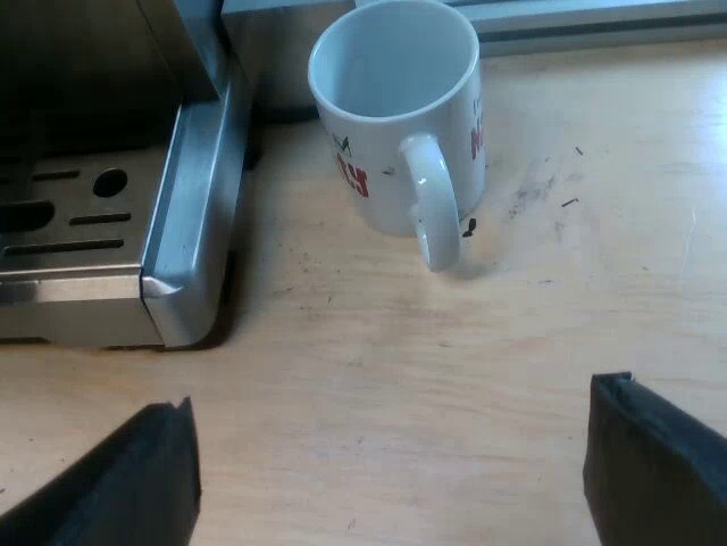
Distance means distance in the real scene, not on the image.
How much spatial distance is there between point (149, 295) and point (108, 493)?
272mm

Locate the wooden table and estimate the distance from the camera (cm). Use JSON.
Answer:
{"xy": [340, 364], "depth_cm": 35.7}

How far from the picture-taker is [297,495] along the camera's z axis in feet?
1.073

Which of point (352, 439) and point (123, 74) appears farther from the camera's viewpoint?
point (123, 74)

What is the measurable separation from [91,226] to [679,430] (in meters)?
0.332

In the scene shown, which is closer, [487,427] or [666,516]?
[666,516]

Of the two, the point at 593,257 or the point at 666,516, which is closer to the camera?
the point at 666,516

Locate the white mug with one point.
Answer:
(392, 114)

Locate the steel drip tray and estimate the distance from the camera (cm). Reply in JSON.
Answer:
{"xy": [114, 229], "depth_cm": 35.6}

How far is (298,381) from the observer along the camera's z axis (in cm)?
35.6

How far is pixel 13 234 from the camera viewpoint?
1.206 ft

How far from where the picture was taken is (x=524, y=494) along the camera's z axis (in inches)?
12.18

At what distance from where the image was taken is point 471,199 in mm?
382

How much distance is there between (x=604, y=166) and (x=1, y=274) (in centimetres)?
32.4

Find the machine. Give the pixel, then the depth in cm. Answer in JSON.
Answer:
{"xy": [68, 68], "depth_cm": 37.9}

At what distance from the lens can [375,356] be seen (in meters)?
0.355

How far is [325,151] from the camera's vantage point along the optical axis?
43.2cm

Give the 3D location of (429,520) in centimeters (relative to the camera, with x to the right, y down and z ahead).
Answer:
(2.5, 10.5, 31.1)

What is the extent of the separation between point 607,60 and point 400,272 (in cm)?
18.9

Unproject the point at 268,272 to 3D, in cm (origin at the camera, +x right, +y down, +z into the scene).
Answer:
(-6.0, -0.7, 39.3)

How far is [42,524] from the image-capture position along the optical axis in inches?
2.82
